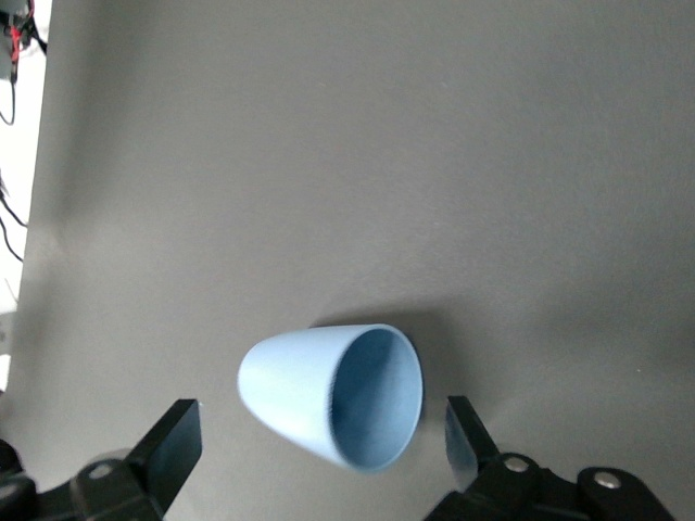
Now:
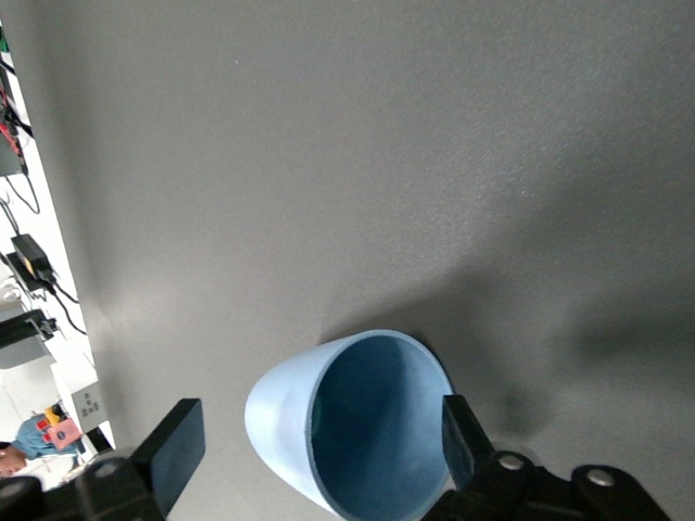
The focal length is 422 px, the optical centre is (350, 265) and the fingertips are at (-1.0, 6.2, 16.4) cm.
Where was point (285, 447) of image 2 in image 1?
[292, 410]
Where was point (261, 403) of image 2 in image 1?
[263, 369]
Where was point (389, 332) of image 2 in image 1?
[390, 328]
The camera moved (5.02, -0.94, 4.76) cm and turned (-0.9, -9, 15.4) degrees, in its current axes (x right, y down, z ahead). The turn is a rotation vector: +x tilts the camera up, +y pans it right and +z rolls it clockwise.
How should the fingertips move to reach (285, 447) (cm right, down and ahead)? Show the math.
Match in image 1: (292, 410)
Lens distortion: small
Without the rotation = (292, 410) rotated by (0.9, 9, -15.4) degrees = (397, 404)
Parallax in x = 397 - 285 = 112 px
Pixels from centre = 397 - 350 = 47 px
Depth = (focal length × move right - pixels from centre × move ahead) / parallax = (422 × 5.02 - 47 × 4.76) / 112 = (2118.44 - 223.72) / 112 = 1894.72 / 112 = 16.9 cm
Right of the camera = (x - centre x) × depth / focal length = (285 - 350) × 16.9 / 422 = -2.6 cm
Down from the camera = (y - centre y) × depth / focal length = (447 - 265) × 16.9 / 422 = 7.3 cm
From the fingertips = (right, down, depth) - fingertips = (-2.6, 7.3, 16.9) - (-1.0, 6.2, 16.4) = (-1.6, 1.1, 0.5) cm
Between the fingers? maybe
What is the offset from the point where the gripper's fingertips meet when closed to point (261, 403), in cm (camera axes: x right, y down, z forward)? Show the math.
Match in image 1: (263, 369)
Lens distortion: small
Without the rotation = (263, 369) rotated by (0.9, 9, -15.4) degrees = (359, 371)
Parallax in x = 359 - 261 = 98 px
Pixels from centre = 359 - 350 = 9 px
Depth = (focal length × move right - pixels from centre × move ahead) / parallax = (422 × 5.02 - 9 × 4.76) / 98 = (2118.44 - 42.84) / 98 = 2075.6 / 98 = 21.2 cm
Right of the camera = (x - centre x) × depth / focal length = (261 - 350) × 21.2 / 422 = -4.5 cm
Down from the camera = (y - centre y) × depth / focal length = (403 - 265) × 21.2 / 422 = 6.9 cm
From the fingertips = (right, down, depth) - fingertips = (-4.5, 6.9, 21.2) - (-1.0, 6.2, 16.4) = (-3.5, 0.7, 4.8) cm
Between the fingers? no
